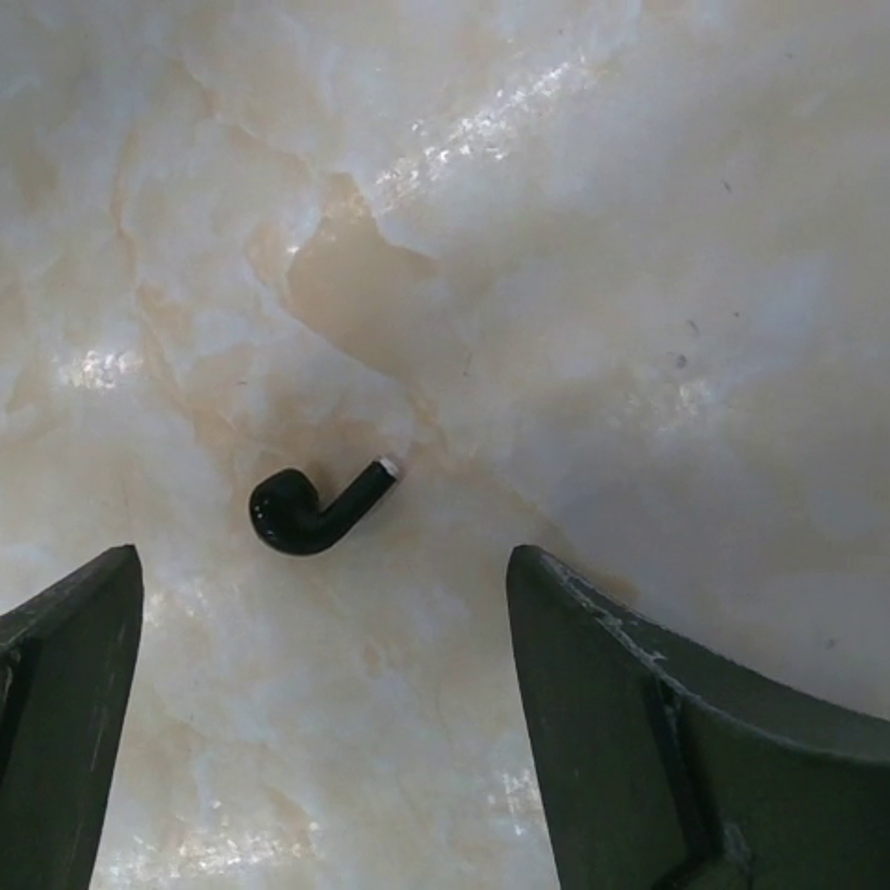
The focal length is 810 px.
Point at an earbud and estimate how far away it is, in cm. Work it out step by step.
Location: (299, 529)
Edges: (252, 518), (375, 503)
Span in the image = √((375 − 252)² + (518 − 503)²) = 124 px
Physical span ≈ 2.5 cm
Depth = focal length × physical span / span in the image = 810 × 2.5 / 124 = 16.3 cm
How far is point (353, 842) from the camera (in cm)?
17.7
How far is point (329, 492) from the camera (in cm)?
17.1
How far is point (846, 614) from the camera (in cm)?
12.7
